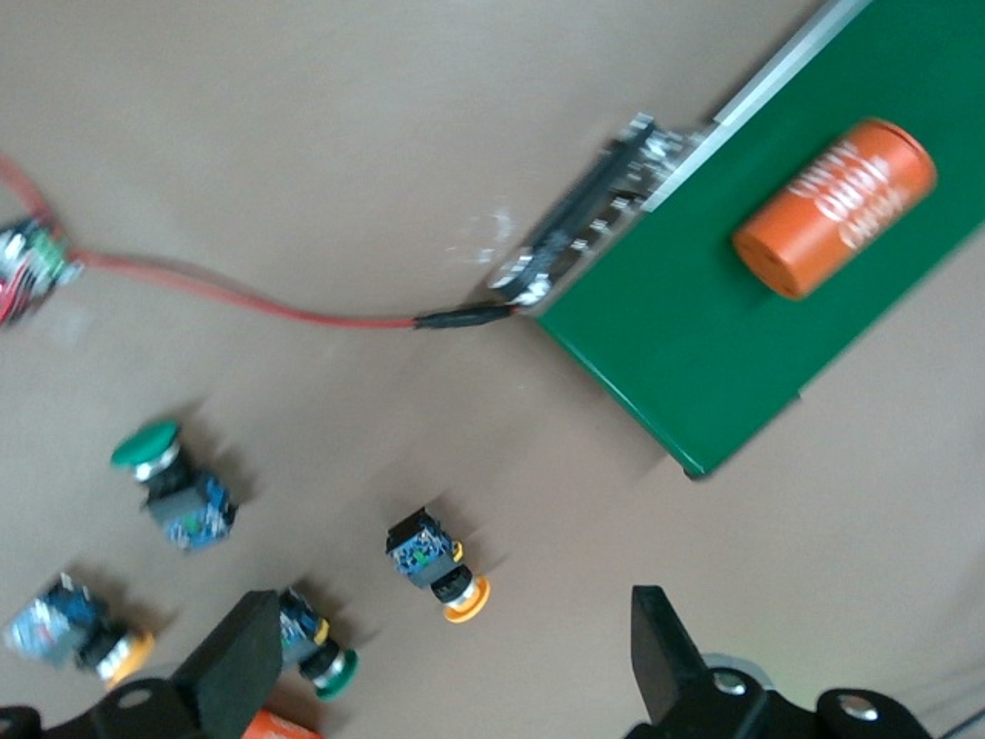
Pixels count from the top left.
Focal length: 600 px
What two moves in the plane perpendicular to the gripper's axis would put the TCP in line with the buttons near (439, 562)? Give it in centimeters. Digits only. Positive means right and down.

-2.9, 8.5

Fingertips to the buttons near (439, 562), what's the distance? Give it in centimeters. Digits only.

24.9

